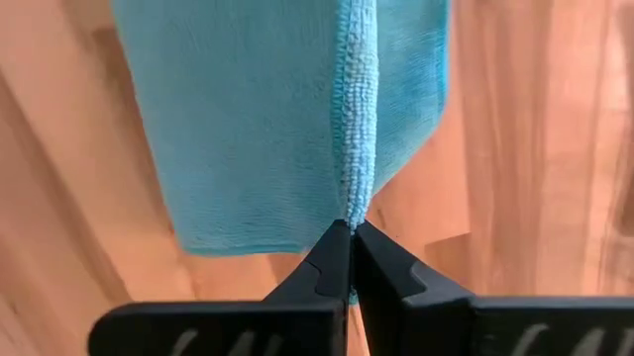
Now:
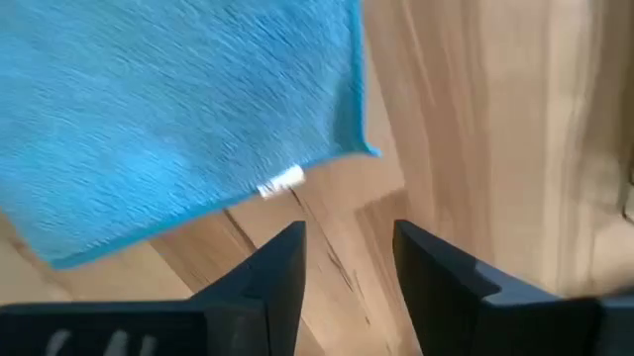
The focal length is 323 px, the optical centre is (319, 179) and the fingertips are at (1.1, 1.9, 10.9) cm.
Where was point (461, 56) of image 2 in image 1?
[528, 135]
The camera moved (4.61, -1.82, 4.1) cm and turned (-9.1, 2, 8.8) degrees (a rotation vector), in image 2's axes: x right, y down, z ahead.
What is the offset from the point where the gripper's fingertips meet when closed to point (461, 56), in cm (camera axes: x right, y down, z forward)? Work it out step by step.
Match in image 1: (528, 135)
Lens distortion: small
Corrected for the turn = (528, 135) rotated by (9.1, -2, -8.8) degrees = (508, 51)
Disparity in x = 508 - 461 = 47 px
Pixels from centre = 508 - 319 = 189 px
Depth = (focal length * move right - pixels from centre * move ahead) / disparity = (323 * 4.61 - 189 * 4.1) / 47 = (1489.03 - 774.9) / 47 = 714.13 / 47 = 15.2 cm
Right of the camera = (x - centre x) * depth / focal length = (461 - 319) * 15.2 / 323 = 6.7 cm
Down from the camera = (y - centre y) * depth / focal length = (56 - 179) * 15.2 / 323 = -5.8 cm
From the fingertips = (right, down, depth) - fingertips = (6.7, -5.8, 15.2) - (1.1, 1.9, 10.9) = (5.6, -7.7, 4.3) cm
Would the fingertips close on that exact spot? no
